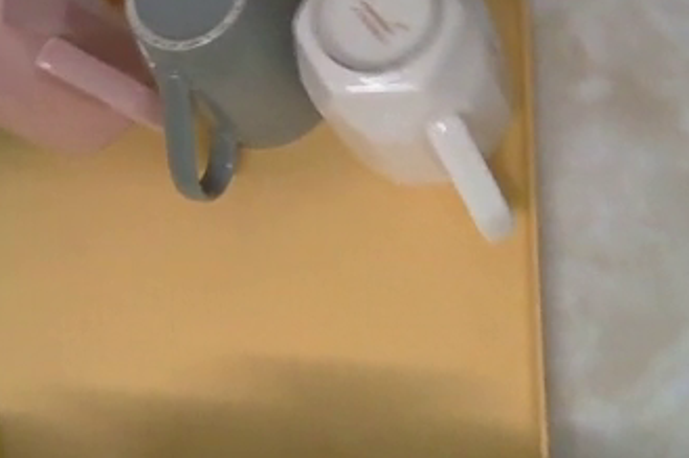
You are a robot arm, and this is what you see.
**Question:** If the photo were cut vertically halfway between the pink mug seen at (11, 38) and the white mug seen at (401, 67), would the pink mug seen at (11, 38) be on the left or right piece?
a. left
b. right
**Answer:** a.

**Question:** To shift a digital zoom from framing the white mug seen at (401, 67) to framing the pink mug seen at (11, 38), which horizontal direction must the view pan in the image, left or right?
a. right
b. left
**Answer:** b.

